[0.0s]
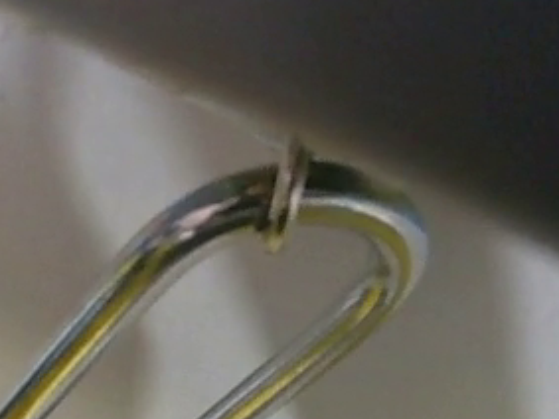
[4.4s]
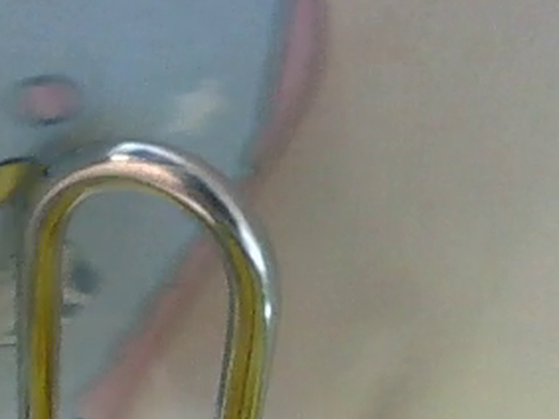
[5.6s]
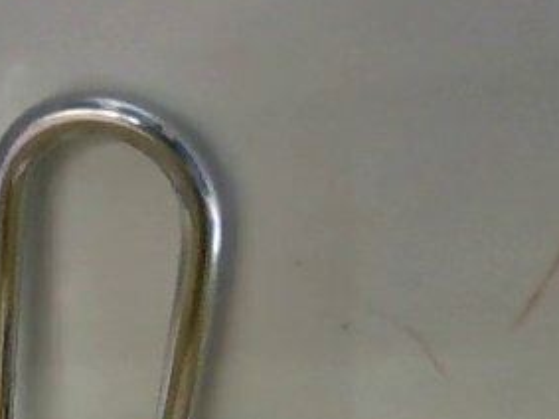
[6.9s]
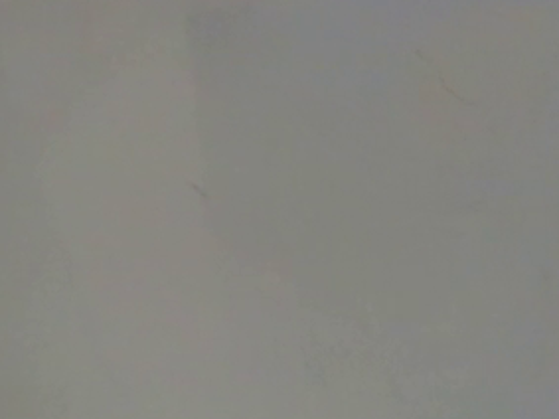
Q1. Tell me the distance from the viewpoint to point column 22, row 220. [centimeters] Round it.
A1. 23

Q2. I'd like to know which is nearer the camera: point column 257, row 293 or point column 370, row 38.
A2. point column 257, row 293

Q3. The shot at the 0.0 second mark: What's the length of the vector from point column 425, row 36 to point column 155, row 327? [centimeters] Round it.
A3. 5

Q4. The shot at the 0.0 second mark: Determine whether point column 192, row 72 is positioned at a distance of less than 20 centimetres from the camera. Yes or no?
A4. Yes.

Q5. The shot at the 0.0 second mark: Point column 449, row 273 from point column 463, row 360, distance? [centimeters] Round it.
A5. 1

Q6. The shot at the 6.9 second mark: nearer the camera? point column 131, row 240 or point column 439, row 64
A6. point column 131, row 240

